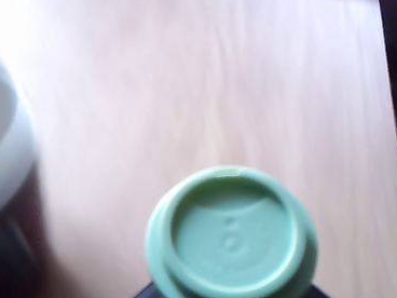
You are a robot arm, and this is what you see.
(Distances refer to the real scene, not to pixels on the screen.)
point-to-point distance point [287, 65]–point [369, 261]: 14.5 centimeters
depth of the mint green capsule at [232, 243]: 9.9 centimeters
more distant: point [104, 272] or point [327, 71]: point [327, 71]
